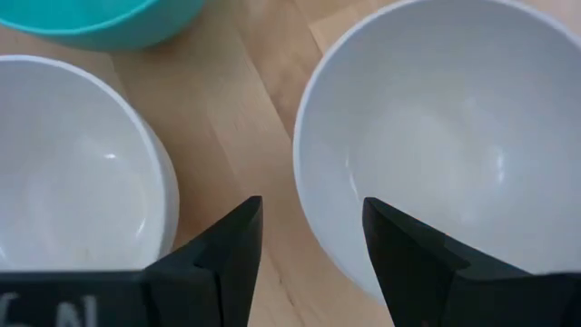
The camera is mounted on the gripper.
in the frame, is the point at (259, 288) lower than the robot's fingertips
yes

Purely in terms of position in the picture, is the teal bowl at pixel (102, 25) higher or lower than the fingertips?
higher

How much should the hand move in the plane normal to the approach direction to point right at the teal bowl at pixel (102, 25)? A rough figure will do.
10 cm left, 7 cm up

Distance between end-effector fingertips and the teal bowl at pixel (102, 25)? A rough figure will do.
13 cm

